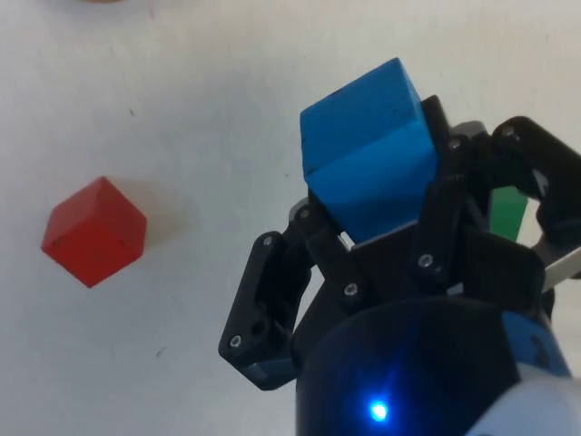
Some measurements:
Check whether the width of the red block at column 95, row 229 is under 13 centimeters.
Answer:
yes
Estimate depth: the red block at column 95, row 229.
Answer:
38.0 centimeters
